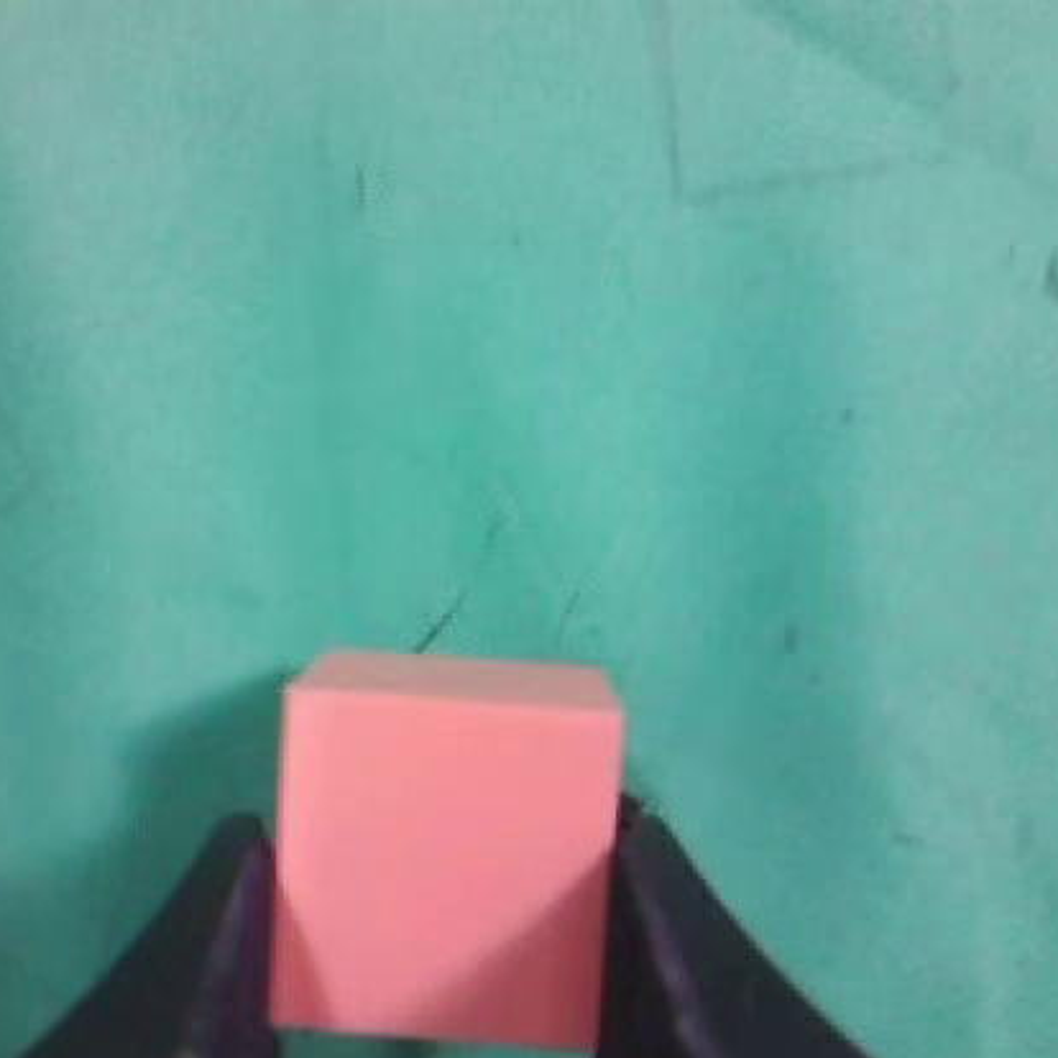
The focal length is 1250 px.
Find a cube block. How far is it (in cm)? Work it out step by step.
Pixel: (445, 780)
Edges: (278, 836), (609, 860)
Size in the image = sqrt((609 - 278)**2 + (860 - 836)**2) = 332 px
Actual size ~ 2.9 cm
Depth = focal length * actual size / size in the image = 1250 * 2.9 / 332 = 10.9 cm
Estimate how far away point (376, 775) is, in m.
0.112
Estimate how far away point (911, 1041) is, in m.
0.148
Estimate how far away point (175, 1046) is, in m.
0.079
